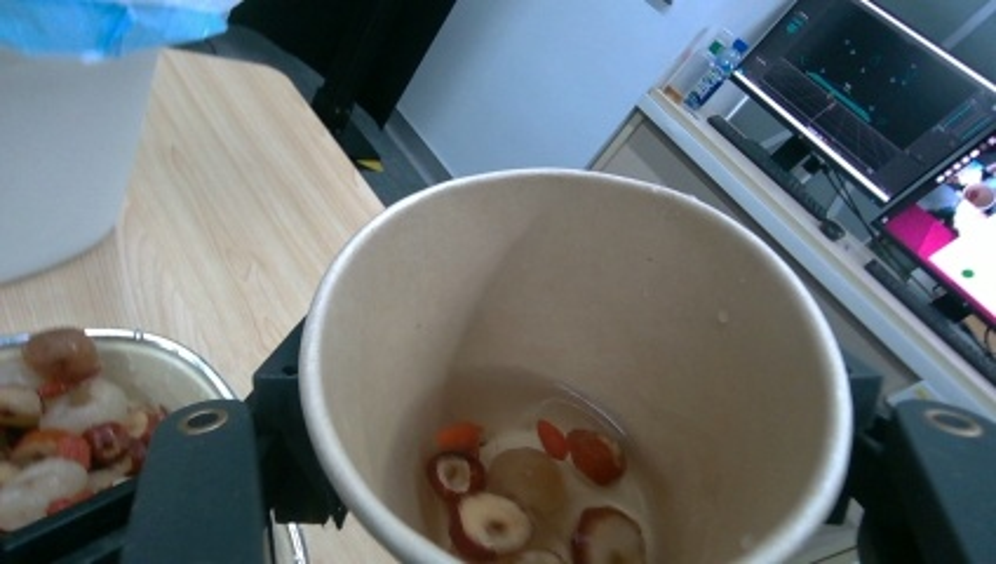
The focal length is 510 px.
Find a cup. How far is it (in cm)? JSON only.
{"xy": [576, 363], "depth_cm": 12.6}
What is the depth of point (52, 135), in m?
0.250
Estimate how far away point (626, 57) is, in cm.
139.1
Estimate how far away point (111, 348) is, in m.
0.183
